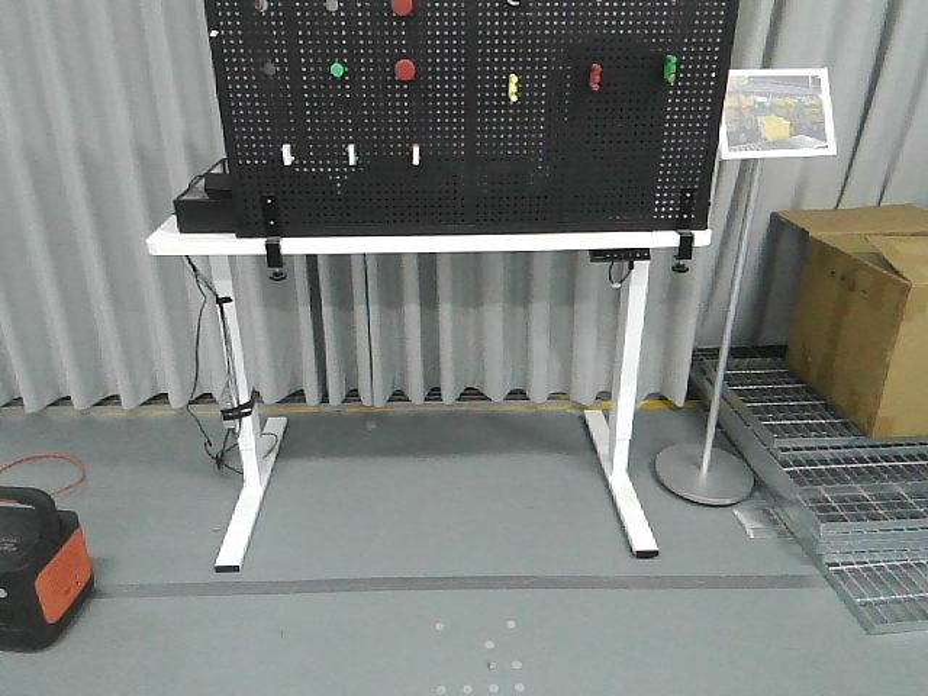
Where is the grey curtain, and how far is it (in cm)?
(103, 102), 208.6 cm
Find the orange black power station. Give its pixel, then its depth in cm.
(54, 576), 154.4 cm
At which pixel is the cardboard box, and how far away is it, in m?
(846, 292), 1.952 m
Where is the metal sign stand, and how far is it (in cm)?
(766, 113), 166.2 cm
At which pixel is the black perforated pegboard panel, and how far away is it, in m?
(361, 116), 1.371 m
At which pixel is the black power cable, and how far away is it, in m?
(239, 408), 1.932 m
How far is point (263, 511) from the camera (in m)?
1.99
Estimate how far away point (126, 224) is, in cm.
225.8
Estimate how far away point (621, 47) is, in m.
1.34
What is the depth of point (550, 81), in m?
1.39
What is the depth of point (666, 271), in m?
2.33
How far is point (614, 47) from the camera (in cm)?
134.4
